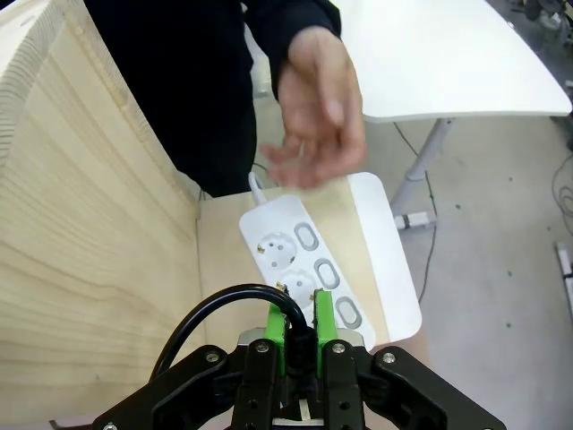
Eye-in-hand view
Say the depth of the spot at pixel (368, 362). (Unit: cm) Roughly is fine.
10 cm
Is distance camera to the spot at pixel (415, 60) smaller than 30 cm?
No
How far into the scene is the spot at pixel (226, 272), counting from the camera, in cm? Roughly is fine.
35 cm
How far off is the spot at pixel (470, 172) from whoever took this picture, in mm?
1492 mm
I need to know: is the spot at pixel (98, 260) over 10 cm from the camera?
Yes
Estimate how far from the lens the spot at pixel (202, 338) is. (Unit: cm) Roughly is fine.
31 cm
